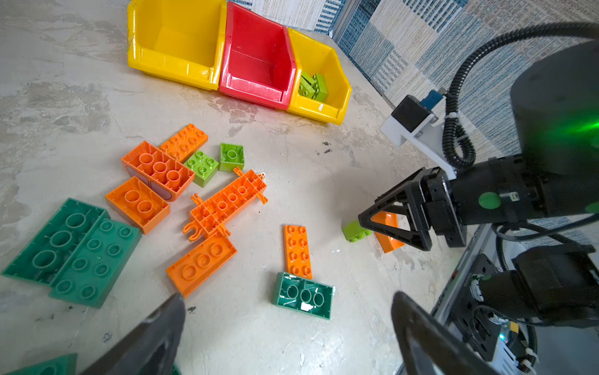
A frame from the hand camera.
Input: Listing the dark green lego near <304, 296> and the orange brick near <206, 258> by position from left to right, someone accidentally reversed the order. Which ended up first, the dark green lego near <304, 296> or the orange brick near <206, 258>?
Output: the dark green lego
Input: In photo terms, if a rope tied to the orange brick near <206, 258> is pulled rightwards, does the orange brick near <206, 258> move away from the centre or toward the centre?
Output: toward the centre
